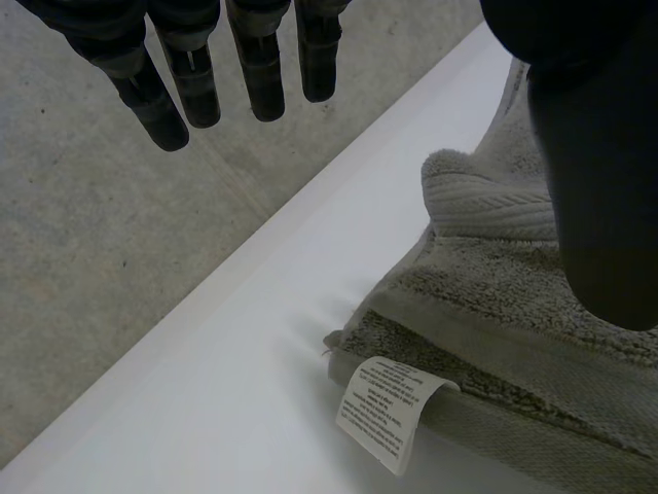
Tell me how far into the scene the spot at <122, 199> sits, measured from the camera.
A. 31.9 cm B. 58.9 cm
B
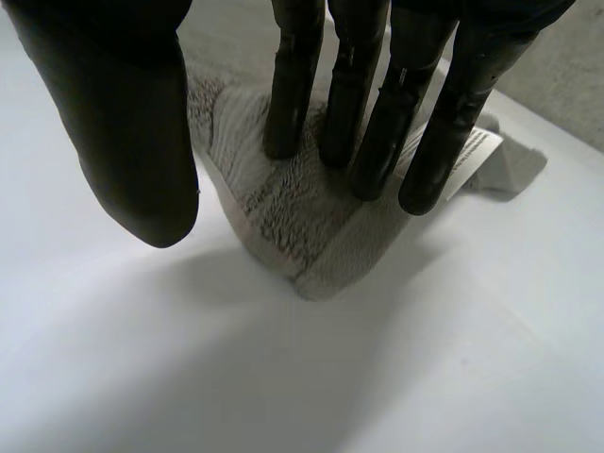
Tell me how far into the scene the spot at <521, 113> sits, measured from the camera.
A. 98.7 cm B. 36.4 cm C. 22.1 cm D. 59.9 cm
D
